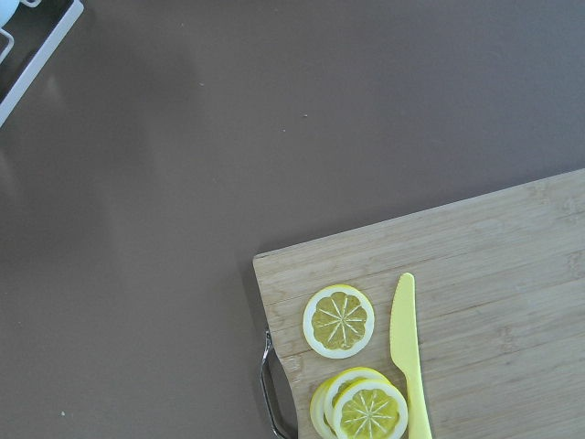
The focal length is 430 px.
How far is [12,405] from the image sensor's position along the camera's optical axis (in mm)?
353

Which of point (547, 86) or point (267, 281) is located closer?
point (267, 281)

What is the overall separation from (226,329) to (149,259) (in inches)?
3.46

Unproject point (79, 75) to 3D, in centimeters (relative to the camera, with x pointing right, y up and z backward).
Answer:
(-17.9, 12.3, -35.7)

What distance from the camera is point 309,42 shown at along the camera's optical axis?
0.364m

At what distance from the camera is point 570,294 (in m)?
0.355

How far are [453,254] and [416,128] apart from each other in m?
0.112

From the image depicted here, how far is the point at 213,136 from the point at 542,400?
13.95 inches

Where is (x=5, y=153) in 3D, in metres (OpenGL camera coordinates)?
(-0.241, 0.058, -0.354)

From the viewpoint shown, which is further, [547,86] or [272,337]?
[547,86]

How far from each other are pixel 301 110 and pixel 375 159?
76 millimetres

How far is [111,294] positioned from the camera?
357mm

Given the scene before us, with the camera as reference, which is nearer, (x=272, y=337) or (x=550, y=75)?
(x=272, y=337)

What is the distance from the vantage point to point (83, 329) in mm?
356

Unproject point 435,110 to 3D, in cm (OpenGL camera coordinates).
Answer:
(12.3, 9.7, -36.7)

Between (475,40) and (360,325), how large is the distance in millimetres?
264

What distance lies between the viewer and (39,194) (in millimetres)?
355

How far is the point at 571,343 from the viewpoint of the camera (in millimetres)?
355

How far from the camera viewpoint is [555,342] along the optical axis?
355mm

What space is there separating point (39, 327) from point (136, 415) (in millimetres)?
109

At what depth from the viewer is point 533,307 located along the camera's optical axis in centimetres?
35.4
